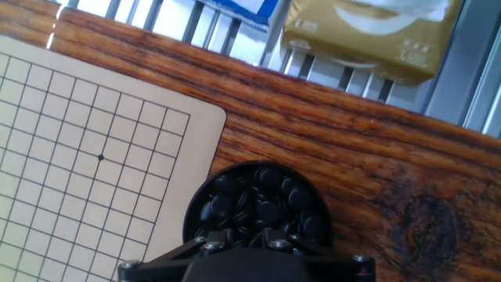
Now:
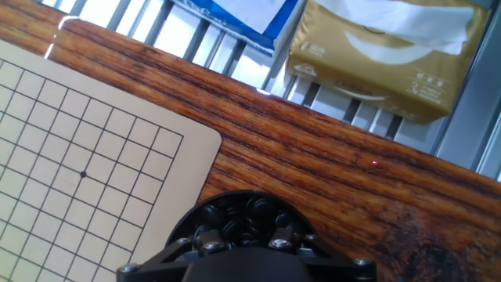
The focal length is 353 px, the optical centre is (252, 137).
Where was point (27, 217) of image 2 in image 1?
[54, 200]
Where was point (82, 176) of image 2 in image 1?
[100, 159]
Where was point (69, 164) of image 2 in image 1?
[86, 149]
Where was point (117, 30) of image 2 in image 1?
[116, 18]
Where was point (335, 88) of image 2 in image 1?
[329, 58]
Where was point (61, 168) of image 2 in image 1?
[79, 153]
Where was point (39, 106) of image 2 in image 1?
[50, 97]
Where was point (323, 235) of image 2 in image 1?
[325, 194]
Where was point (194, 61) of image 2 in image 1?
[193, 42]
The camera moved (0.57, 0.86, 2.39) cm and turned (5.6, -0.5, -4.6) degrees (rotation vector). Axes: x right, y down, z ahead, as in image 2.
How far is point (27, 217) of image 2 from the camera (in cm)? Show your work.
Match in image 1: (54, 200)
Lens distortion: small
Without the rotation = (54, 200) rotated by (-5.6, 0.5, 4.6) degrees = (48, 220)
Disparity in x = 48 − 27 = 21 px
Pixels from centre = 48 − 252 = -204 px
Depth = (focal length × move right − pixels from centre × move ahead) / disparity = (353 × 0.57 − (-204) × 2.39) / 21 = (201.21 − (-487.56)) / 21 = 688.77 / 21 = 32.8 cm
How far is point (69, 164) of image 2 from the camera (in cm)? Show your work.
Match in image 1: (86, 149)
Lens distortion: small
Without the rotation = (86, 149) rotated by (-5.6, 0.5, 4.6) degrees = (87, 170)
Disparity in x = 87 − 69 = 18 px
Pixels from centre = 87 − 252 = -165 px
Depth = (focal length × move right − pixels from centre × move ahead) / disparity = (353 × 0.57 − (-165) × 2.39) / 18 = (201.21 − (-394.35)) / 18 = 595.56 / 18 = 33.1 cm
